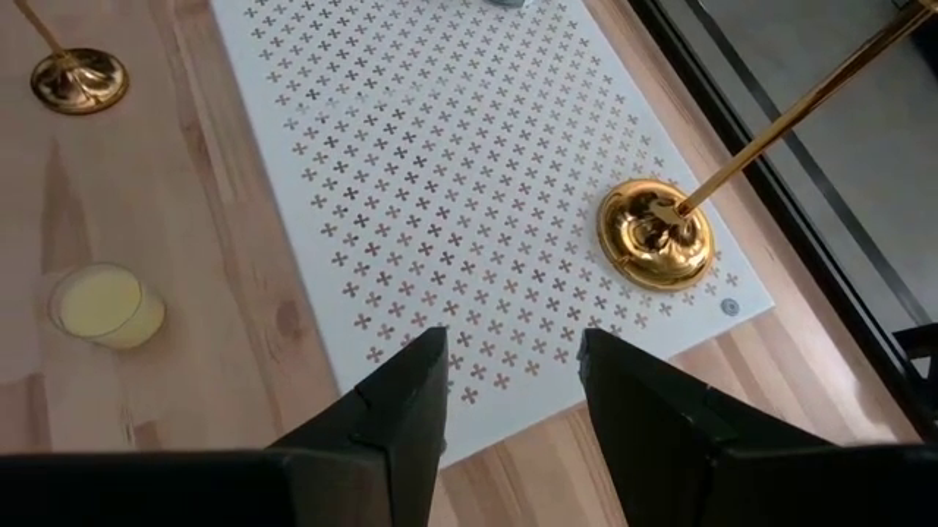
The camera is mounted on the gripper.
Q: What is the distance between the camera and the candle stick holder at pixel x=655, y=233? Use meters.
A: 0.247 meters
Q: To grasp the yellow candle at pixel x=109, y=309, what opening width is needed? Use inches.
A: 1.9 inches
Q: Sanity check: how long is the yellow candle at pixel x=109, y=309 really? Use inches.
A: 3.1 inches
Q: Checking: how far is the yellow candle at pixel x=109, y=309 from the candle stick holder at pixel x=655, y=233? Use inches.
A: 13.2 inches
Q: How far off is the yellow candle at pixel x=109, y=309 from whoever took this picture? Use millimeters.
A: 301 millimeters
